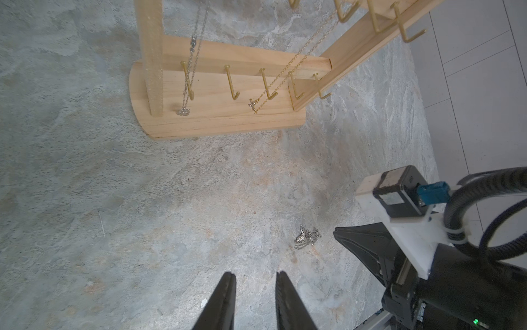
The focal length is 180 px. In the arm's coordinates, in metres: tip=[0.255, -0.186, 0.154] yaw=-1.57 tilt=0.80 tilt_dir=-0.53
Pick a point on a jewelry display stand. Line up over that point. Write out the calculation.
Jewelry display stand: at (229, 72)
Where the gripper would land: (201, 241)
Error right in the picture ≈ 0.002 m
Error up in the picture ≈ 0.154 m
Picture right, in the arm's axes = (cos(yaw), sin(yaw)) = (cos(-1.57), sin(-1.57)) = (0.001, -1.000)
Picture up, in the arm's axes = (-sin(yaw), cos(yaw)) = (1.000, 0.001)
Move = error right · picture right + error up · picture up = 0.002 · (0.001, -1.000) + 0.154 · (1.000, 0.001) = (0.154, -0.002) m
Goal = tip + move = (0.255, -0.186) + (0.154, -0.002) = (0.409, -0.188) m
Distance to move = √(0.154² + (-0.002)²) = 0.154 m
Already lined up (within 0.02 m)? 0.154 ≥ 0.02, so no
